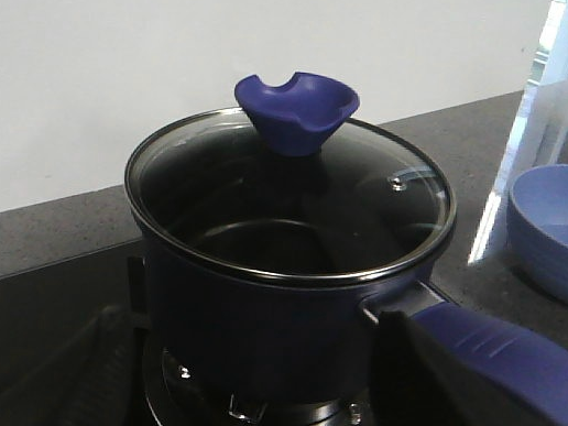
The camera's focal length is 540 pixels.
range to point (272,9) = 53 centimeters.
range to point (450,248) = 50 centimeters.
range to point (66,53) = 44 centimeters.
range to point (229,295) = 23 centimeters.
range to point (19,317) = 39 centimeters.
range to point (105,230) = 48 centimeters.
